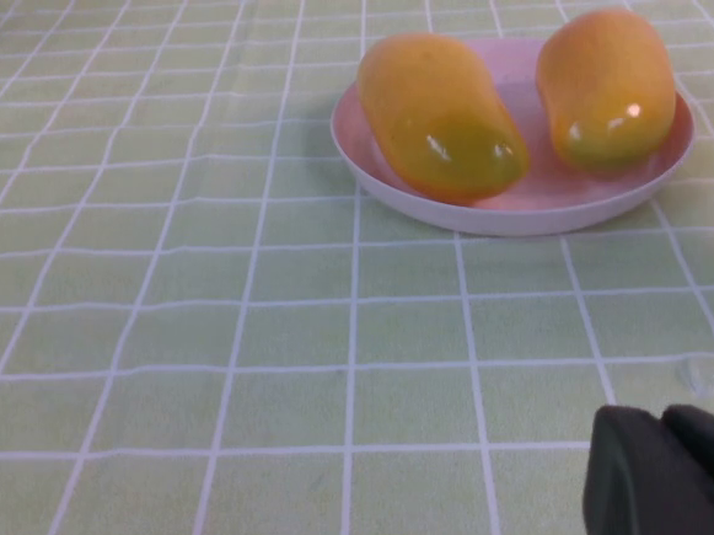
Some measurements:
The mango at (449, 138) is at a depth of 33cm.
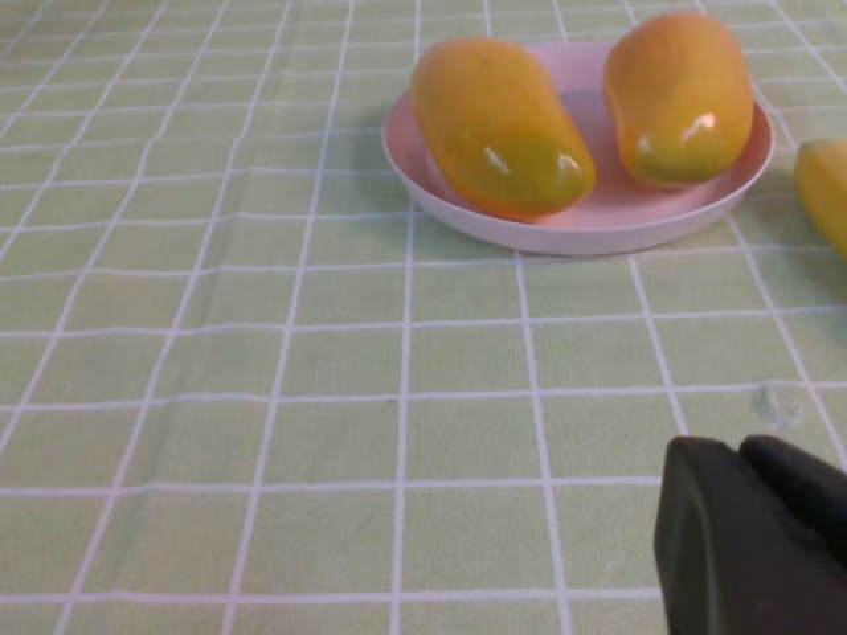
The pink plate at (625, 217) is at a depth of 37cm.
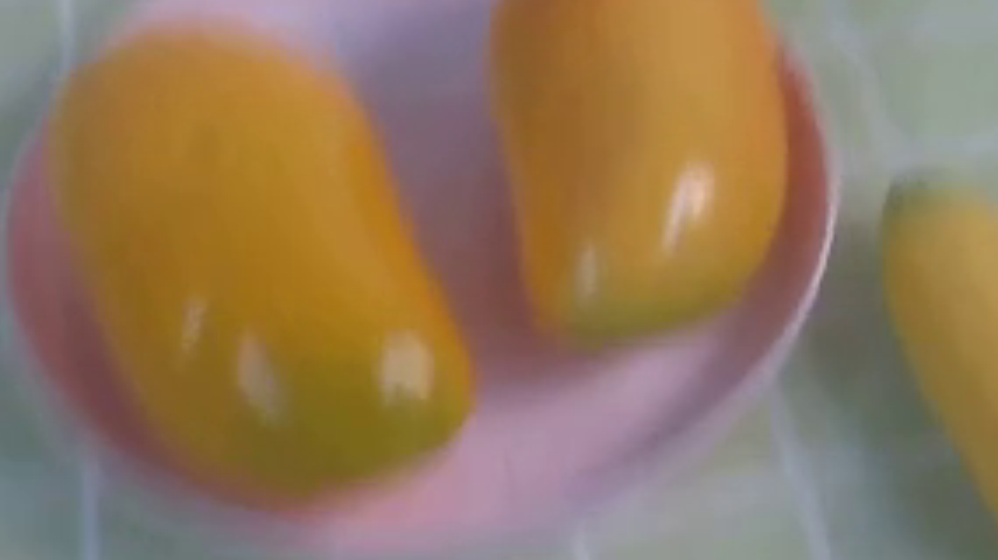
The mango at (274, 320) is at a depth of 41cm.
